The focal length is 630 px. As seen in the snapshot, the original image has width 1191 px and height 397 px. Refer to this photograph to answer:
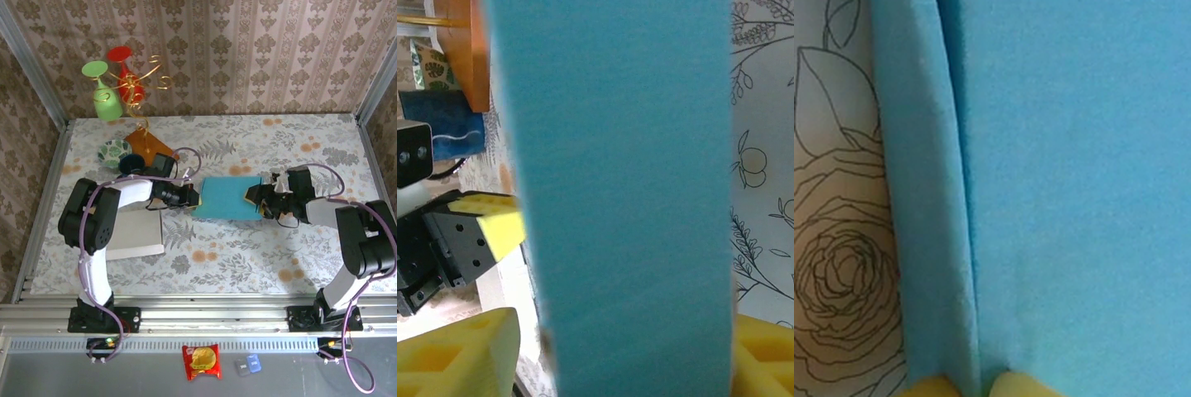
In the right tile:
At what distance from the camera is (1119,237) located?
11.9 centimetres

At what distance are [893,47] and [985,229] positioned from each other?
0.032m

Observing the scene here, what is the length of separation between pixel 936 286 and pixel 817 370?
0.024 meters

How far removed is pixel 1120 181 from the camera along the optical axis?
0.384ft

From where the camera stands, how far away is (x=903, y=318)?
108 millimetres

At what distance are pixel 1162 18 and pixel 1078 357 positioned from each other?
0.065 m

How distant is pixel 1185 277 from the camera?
0.131 meters

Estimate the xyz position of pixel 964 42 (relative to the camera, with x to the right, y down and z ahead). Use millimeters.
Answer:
(-4, -24, 95)

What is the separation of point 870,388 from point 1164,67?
0.257 feet

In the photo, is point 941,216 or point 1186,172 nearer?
point 941,216

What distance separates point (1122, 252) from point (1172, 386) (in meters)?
0.038

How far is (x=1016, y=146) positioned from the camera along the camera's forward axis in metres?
0.103

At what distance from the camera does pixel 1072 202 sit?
11.2 centimetres

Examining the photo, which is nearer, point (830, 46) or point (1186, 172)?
point (830, 46)

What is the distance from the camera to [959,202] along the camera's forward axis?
0.093 metres

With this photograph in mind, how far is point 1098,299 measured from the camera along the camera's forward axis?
11.9cm

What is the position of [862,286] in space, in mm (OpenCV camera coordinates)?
(-22, 14, 103)

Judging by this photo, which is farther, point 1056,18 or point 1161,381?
point 1161,381

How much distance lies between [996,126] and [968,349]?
3.5 centimetres

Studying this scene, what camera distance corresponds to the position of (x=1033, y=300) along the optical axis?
110 millimetres

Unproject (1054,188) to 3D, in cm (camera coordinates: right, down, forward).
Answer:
(1.1, -0.2, 10.9)
